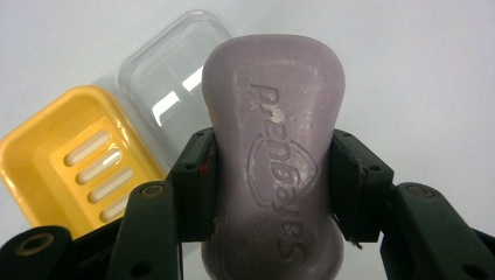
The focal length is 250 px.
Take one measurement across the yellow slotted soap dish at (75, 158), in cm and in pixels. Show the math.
Real size: about 9.2 cm
Edges: (18, 204), (131, 128)
Size in the image = sqrt((131 - 18)^2 + (204 - 128)^2) = 136 px
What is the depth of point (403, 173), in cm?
19.1
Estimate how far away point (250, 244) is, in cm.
7.7
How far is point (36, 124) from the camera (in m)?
0.170
